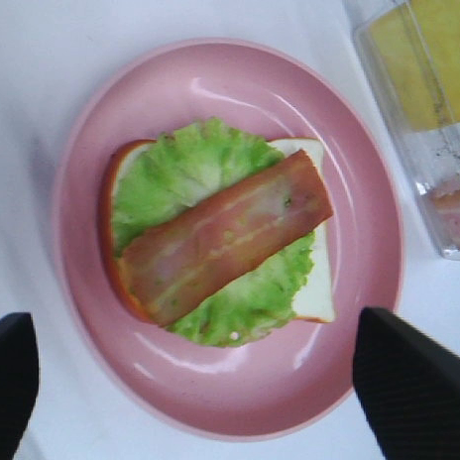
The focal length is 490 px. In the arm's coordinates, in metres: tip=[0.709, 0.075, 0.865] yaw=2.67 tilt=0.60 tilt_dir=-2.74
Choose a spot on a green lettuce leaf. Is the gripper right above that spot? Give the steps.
Green lettuce leaf: at (178, 173)
Going straight down, the gripper lands at: (85, 302)
Error right in the picture ≈ 0.043 m
Error up in the picture ≈ 0.063 m
Picture right, in the arm's axes = (cos(yaw), sin(yaw)) = (cos(2.67), sin(2.67)) = (-0.891, 0.454)
Picture up, in the arm's axes = (-sin(yaw), cos(yaw)) = (-0.454, -0.891)
Move = error right × picture right + error up × picture up = 0.043 × (-0.891, 0.454) + 0.063 × (-0.454, -0.891) = (-0.067, -0.037) m
New position = tip + move = (0.709, 0.075) + (-0.067, -0.037) = (0.642, 0.038) m
Distance to move = √((-0.067)² + (-0.037)²) = 0.077 m
Lined up (within 0.02 m)? 0.077 ≥ 0.02, so no
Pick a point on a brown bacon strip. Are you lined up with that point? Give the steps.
Brown bacon strip: at (227, 237)
Going straight down, the gripper lands at: (85, 302)
Error right in the picture ≈ 0.067 m
Error up in the picture ≈ 0.032 m
Picture right, in the arm's axes = (cos(yaw), sin(yaw)) = (cos(2.67), sin(2.67)) = (-0.891, 0.454)
Picture up, in the arm's axes = (-sin(yaw), cos(yaw)) = (-0.454, -0.891)
Move = error right × picture right + error up × picture up = 0.067 × (-0.891, 0.454) + 0.032 × (-0.454, -0.891) = (-0.074, 0.002) m
New position = tip + move = (0.709, 0.075) + (-0.074, 0.002) = (0.635, 0.077) m
Distance to move = √((-0.074)² + 0.002²) = 0.074 m
Lined up (within 0.02 m)? 0.074 ≥ 0.02, so no
